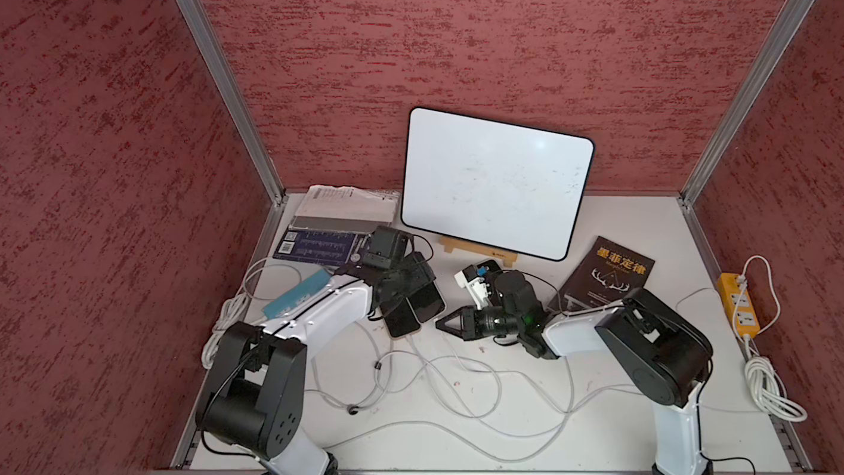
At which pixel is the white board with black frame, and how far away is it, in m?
(511, 187), 0.982 m
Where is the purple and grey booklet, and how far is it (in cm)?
(328, 221), 111.9 cm
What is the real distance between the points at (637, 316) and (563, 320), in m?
0.13
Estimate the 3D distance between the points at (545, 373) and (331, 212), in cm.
67.5
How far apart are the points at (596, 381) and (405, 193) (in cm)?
60.5
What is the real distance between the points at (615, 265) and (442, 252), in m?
0.42
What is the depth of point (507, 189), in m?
0.98
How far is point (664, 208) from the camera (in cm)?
122.0
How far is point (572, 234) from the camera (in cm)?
99.5
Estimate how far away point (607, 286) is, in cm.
100.6
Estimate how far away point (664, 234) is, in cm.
115.0
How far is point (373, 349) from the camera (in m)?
0.94
